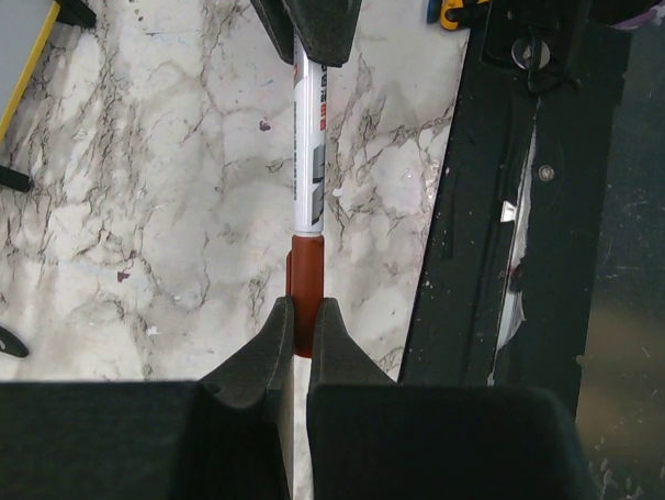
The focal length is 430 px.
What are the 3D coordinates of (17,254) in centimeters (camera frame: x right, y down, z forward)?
(-22.9, 0.3, 30.8)

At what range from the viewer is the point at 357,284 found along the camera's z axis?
31.1cm

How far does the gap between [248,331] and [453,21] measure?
0.284 meters

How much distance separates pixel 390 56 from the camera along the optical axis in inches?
13.51

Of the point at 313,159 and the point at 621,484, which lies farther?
the point at 621,484

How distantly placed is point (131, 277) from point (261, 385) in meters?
0.266

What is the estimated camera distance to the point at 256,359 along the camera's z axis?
0.299ft

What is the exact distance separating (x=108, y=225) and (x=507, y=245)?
29.5 centimetres

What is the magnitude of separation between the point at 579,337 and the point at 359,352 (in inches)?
10.84

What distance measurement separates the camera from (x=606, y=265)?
317 mm

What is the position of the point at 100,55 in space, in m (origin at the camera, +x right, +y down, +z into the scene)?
(-0.183, -0.153, 0.336)

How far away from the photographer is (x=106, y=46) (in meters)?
0.338

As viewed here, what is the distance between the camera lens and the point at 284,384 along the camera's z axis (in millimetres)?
83

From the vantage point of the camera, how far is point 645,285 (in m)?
0.315

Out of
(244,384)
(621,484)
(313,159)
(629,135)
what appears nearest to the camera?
(244,384)

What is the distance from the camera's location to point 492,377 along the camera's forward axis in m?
0.299

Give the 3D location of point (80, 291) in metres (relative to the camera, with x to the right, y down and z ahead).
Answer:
(-0.181, 0.030, 0.305)

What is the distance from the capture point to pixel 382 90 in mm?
338

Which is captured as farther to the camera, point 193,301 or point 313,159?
point 193,301

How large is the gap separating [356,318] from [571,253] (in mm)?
167

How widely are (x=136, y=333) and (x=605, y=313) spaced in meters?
0.337

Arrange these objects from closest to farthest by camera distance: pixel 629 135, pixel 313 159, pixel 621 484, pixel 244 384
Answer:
pixel 244 384
pixel 313 159
pixel 621 484
pixel 629 135

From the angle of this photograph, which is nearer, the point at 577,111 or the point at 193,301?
the point at 193,301
